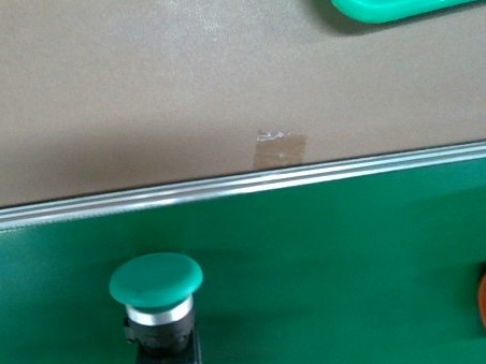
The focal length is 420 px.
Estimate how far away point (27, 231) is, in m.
0.18
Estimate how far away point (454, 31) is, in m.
0.23
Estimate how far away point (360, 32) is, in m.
0.23
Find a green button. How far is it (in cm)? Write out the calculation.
Position in the image: (159, 279)
Edge pixels: (110, 284), (202, 276)
Size in pixels = √((202 - 110)² + (284 - 276)²) = 92 px
Actual size ≈ 3.9 cm
Depth = focal length · actual size / size in pixels = 420 · 3.9 / 92 = 17.8 cm
